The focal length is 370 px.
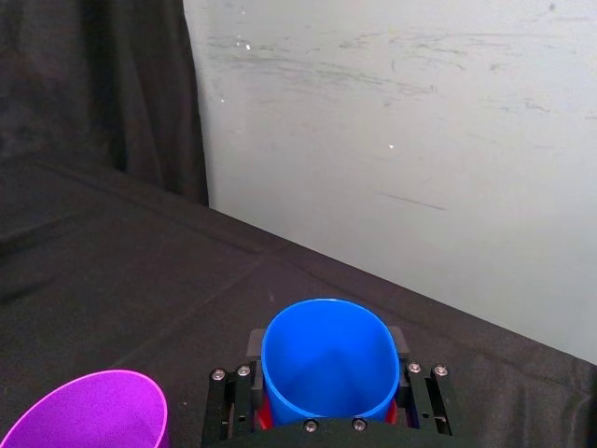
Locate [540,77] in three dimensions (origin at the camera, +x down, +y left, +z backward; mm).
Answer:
(-197, -309, -471)

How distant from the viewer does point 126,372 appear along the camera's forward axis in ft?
0.577

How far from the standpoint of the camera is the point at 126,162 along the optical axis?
0.810m

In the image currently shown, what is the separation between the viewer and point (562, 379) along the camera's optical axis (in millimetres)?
274

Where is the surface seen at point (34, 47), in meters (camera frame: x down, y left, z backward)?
(-0.322, 0.472, -0.642)

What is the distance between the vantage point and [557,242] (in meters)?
0.534

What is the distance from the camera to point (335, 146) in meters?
0.689

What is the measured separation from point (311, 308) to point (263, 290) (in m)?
0.186

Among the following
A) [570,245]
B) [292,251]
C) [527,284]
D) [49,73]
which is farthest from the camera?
[49,73]

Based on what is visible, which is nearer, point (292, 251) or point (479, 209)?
point (292, 251)

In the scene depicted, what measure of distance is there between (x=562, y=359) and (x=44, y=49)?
2.846 ft

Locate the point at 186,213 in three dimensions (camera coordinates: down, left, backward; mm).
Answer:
(-23, 157, -496)

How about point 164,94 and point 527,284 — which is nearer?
point 527,284

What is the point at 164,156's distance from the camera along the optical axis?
0.831 meters

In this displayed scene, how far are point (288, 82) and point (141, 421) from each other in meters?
0.633

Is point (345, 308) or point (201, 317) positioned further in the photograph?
point (201, 317)

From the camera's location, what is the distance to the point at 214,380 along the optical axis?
15.2 centimetres

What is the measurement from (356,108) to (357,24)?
12.9cm

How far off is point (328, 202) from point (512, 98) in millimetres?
366

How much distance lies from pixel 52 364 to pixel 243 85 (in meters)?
0.629

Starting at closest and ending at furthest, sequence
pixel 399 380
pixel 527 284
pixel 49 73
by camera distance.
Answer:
pixel 399 380 < pixel 527 284 < pixel 49 73

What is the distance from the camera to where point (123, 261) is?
39.7 centimetres

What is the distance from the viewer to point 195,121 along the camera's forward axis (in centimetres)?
80.2
